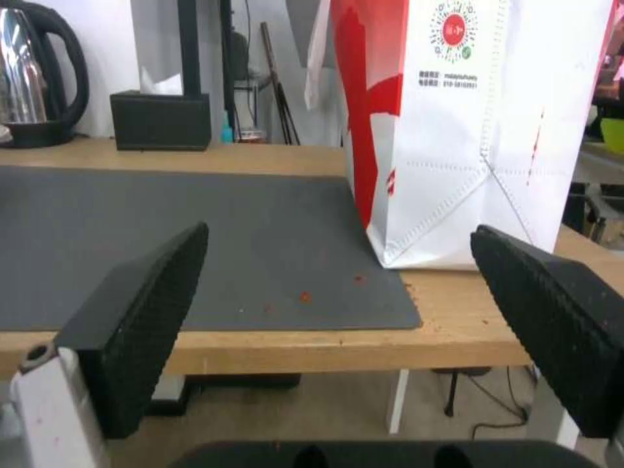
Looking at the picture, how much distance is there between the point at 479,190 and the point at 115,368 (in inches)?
13.35

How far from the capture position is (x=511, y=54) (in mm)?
293

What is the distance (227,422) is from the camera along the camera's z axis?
1174 millimetres

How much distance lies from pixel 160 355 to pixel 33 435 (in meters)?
0.032

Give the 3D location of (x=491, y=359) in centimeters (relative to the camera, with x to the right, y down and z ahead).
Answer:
(15.7, 8.3, 27.9)

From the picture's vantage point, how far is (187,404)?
3.963 ft

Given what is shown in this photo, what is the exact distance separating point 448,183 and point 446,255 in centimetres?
6.0

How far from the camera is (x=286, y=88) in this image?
9.336ft

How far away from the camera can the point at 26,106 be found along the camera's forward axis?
68.3cm

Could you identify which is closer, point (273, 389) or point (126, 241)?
point (126, 241)

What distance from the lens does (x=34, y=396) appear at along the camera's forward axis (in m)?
0.060

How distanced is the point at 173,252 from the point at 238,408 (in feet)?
4.131

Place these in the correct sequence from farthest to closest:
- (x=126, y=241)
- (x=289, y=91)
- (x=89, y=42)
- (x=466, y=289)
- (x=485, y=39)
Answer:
(x=289, y=91), (x=89, y=42), (x=126, y=241), (x=466, y=289), (x=485, y=39)

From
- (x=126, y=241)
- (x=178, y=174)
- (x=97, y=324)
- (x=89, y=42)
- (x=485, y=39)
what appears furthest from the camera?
(x=89, y=42)

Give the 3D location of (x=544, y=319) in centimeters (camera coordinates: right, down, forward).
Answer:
(6.4, 1.8, 8.7)

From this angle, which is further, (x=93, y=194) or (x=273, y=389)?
(x=273, y=389)

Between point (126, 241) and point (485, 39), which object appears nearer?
point (485, 39)

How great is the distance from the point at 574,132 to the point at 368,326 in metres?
0.252

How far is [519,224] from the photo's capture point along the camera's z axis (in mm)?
335

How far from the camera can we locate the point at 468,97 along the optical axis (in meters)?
0.304

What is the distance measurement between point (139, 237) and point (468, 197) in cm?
38.0

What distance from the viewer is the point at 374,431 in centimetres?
118.7

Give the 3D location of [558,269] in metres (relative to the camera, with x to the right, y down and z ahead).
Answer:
(0.068, 0.007, 0.087)
